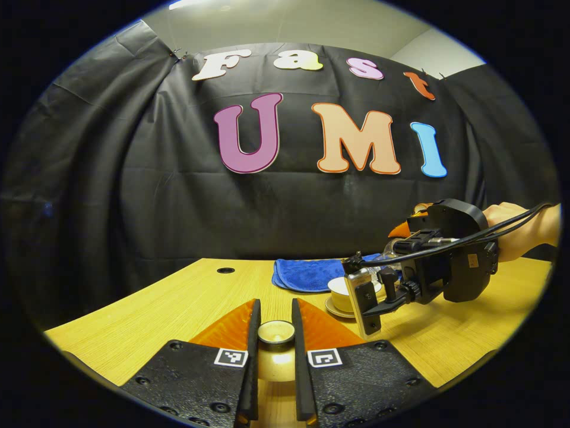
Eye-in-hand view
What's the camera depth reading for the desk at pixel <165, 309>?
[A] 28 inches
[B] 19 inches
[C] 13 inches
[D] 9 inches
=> D
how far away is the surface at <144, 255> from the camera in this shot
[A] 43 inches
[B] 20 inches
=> B
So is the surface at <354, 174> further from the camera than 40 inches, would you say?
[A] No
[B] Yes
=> A
